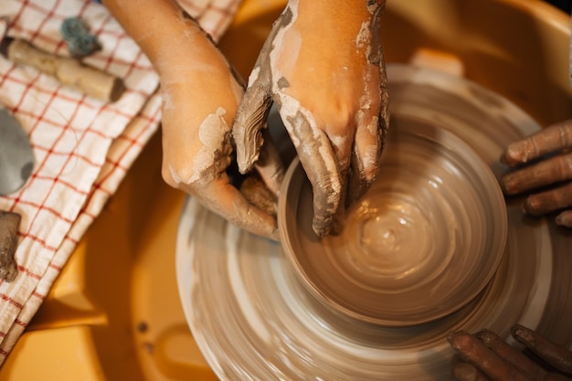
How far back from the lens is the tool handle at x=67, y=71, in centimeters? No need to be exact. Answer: That's 68cm.
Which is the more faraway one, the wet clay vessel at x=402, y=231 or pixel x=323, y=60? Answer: I think the wet clay vessel at x=402, y=231.
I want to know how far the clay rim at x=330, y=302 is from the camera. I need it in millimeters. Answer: It's about 570mm away.
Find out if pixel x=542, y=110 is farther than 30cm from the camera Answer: Yes
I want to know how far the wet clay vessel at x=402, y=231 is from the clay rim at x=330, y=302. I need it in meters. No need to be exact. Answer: Somewhere around 0.11m.
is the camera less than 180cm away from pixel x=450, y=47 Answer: Yes
